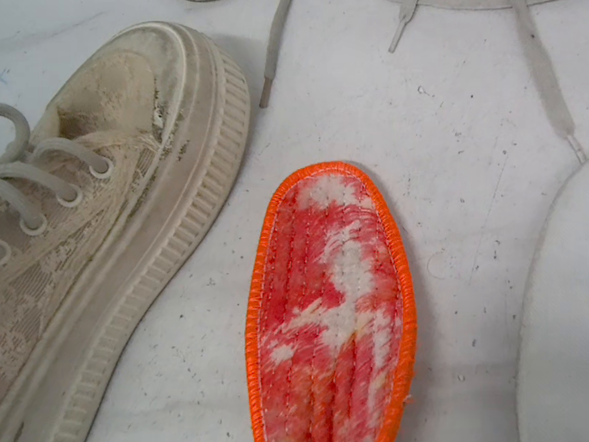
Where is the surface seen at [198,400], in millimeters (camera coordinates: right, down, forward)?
(-40, 75, 230)

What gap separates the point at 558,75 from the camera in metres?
0.209

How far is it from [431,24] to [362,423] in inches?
7.68

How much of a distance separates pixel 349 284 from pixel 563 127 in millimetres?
118

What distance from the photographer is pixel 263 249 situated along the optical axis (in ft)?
0.764

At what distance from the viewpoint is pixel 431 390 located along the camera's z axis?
18.2cm

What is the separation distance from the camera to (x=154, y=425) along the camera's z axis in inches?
9.28

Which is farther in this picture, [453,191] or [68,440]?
[68,440]

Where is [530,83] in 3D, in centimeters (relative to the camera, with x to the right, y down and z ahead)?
(11.4, -6.3, 21.4)

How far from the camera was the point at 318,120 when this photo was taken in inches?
10.39

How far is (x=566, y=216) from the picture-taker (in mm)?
169

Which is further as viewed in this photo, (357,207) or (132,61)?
(132,61)

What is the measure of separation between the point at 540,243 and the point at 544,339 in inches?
1.42

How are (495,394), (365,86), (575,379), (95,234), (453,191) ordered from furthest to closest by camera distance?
(365,86), (95,234), (453,191), (495,394), (575,379)

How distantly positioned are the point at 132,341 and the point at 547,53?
244mm

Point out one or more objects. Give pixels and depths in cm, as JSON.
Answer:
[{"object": "loose insole", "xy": [335, 329], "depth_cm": 19.6}]

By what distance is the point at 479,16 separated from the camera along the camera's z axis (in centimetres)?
24.3

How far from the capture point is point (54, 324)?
230mm
